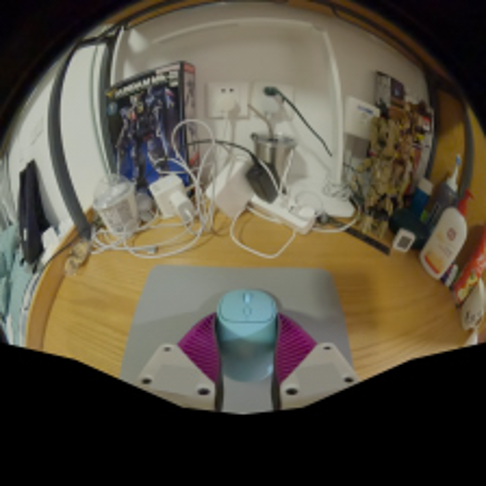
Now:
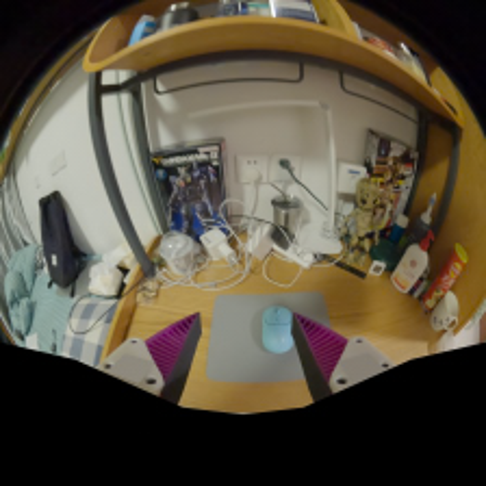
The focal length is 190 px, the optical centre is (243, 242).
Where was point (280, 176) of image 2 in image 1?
[266, 107]
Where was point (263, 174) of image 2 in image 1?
[242, 105]
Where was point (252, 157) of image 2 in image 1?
[228, 84]
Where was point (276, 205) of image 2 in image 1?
[258, 139]
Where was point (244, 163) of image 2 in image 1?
[216, 92]
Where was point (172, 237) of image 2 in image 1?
[111, 183]
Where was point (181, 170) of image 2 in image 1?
[133, 99]
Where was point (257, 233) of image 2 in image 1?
[224, 171]
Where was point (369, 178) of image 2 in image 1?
[386, 119]
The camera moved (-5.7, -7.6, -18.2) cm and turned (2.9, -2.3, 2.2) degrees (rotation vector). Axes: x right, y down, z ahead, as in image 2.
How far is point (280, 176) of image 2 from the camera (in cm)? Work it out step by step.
Same point in image 1: (266, 107)
Lens distortion: too large to triangulate
Depth by eye ≈ 51.3 cm
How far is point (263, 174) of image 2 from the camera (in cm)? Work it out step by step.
Same point in image 1: (242, 105)
Lens distortion: too large to triangulate
Depth by eye ≈ 51.4 cm
